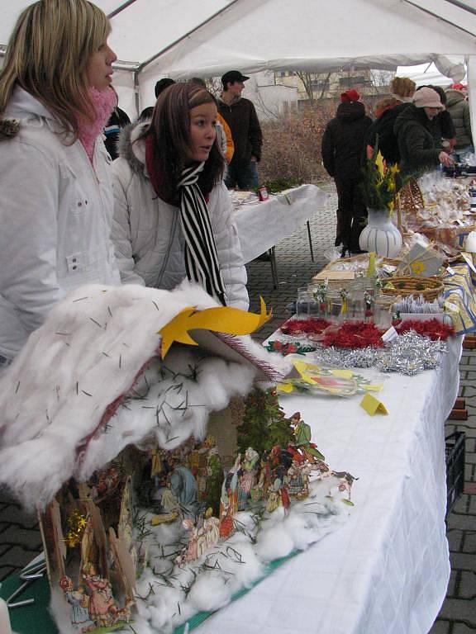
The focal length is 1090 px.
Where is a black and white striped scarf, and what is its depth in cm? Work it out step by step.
Location: (198, 235)
Edge pixels: (185, 167), (223, 305)
Size in pixels = √((223 − 185)² + (305 − 167)²) = 143 px
True size ≈ 48.9 cm
Distance = focal length × true size / size in pixels = 1090 × 48.9 / 143 = 372.7 cm
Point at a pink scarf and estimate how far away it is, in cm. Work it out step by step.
Location: (101, 120)
Edge pixels: (86, 153), (107, 88)
Size in pixels = √((107 − 86)² + (153 − 88)²) = 68 px
True size ≈ 18.8 cm
Distance = focal length × true size / size in pixels = 1090 × 18.8 / 68 = 301.4 cm
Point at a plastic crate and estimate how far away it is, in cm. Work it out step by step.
Location: (454, 468)
Edge pixels: (447, 515), (456, 432)
Size in pixels = √((456 − 447)² + (515 − 432)²) = 83 px
True size ≈ 30.4 cm
Distance = focal length × true size / size in pixels = 1090 × 30.4 / 83 = 399.2 cm
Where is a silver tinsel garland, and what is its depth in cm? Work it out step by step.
Location: (387, 357)
Edge pixels: (312, 358), (446, 350)
Size in pixels = √((446 − 312)² + (358 − 350)²) = 134 px
True size ≈ 43.6 cm
Distance = focal length × true size / size in pixels = 1090 × 43.6 / 134 = 354.7 cm
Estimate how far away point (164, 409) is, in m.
2.427
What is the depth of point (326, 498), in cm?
270.1
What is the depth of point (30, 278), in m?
2.827
